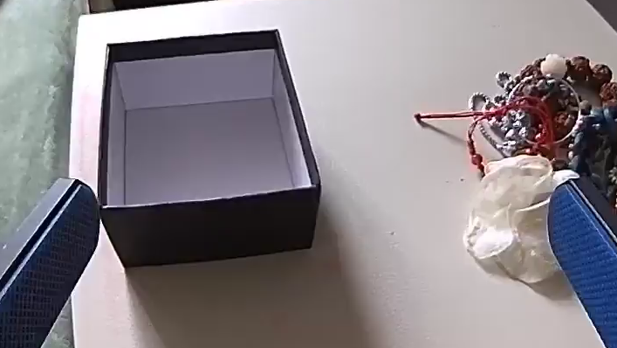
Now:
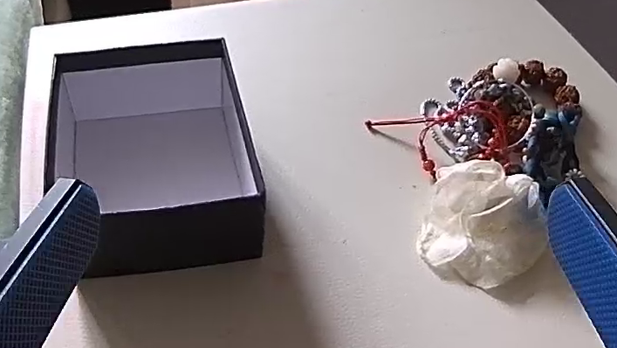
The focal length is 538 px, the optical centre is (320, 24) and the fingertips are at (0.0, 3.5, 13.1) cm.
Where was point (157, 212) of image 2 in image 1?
[208, 202]
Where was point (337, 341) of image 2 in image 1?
[384, 333]
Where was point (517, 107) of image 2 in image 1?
[564, 103]
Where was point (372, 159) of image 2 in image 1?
[421, 152]
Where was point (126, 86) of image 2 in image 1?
[178, 75]
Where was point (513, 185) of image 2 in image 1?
[560, 183]
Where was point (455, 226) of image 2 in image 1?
[501, 221]
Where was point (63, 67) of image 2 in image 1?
[115, 57]
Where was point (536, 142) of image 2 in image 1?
[582, 138]
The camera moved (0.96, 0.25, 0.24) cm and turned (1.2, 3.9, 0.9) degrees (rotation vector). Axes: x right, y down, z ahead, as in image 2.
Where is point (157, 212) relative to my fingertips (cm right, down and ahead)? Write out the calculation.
In image 1: (208, 202)
Lens distortion: too large to triangulate
Estimated depth ≈ 21.4 cm
Right of the camera ≈ -7.0 cm
Down from the camera ≈ 8.0 cm
From the fingertips = (right, down, depth) - fingertips = (-7.0, 8.0, 21.4) - (0.0, 3.5, 13.1) = (-7.0, 4.5, 8.3) cm
Between the fingers? no
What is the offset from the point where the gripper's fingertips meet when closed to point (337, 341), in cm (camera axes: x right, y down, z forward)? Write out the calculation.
In image 1: (384, 333)
Lens distortion: too large to triangulate
Estimated depth ≈ 22.7 cm
Right of the camera ≈ 0.8 cm
Down from the camera ≈ 15.2 cm
From the fingertips = (right, down, depth) - fingertips = (0.8, 15.2, 22.7) - (0.0, 3.5, 13.1) = (0.8, 11.7, 9.6) cm
Between the fingers? no
